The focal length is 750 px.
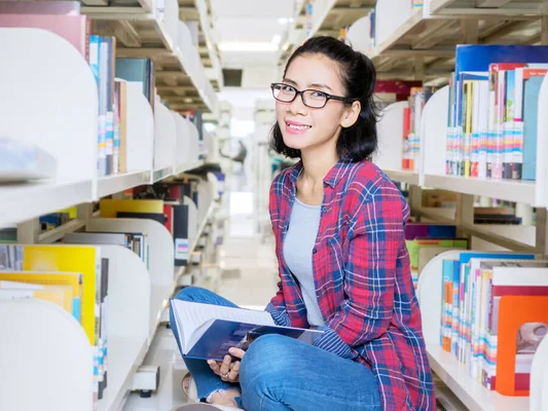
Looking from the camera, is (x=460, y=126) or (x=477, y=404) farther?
(x=460, y=126)

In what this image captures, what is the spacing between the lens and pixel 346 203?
172 centimetres

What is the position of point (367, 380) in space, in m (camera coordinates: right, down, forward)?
(0.20, 0.38, 1.61)

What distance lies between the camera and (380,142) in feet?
9.56

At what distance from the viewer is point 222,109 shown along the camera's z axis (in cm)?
1089

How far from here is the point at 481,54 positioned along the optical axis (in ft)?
6.59

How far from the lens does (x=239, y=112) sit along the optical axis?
55.5ft

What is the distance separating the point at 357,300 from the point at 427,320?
2.10 ft

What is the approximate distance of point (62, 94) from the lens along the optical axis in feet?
4.50

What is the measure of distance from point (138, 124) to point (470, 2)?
1069mm

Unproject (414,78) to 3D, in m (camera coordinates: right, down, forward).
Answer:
(0.71, -0.64, 3.77)

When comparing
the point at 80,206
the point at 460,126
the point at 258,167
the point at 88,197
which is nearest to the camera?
the point at 88,197

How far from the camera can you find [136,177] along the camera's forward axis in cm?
203

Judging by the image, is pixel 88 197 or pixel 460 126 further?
pixel 460 126

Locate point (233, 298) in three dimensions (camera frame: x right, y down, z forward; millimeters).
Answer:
(-244, 566, 4557)

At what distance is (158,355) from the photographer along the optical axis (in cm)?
311

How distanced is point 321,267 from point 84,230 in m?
1.23

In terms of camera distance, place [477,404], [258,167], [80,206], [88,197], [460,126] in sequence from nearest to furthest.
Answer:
[88,197], [477,404], [460,126], [80,206], [258,167]

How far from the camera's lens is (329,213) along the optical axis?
1.76 metres

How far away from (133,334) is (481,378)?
1.05m

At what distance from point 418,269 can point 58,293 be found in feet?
5.07

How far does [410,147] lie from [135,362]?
4.52 feet

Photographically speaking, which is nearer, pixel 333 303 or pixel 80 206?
pixel 333 303
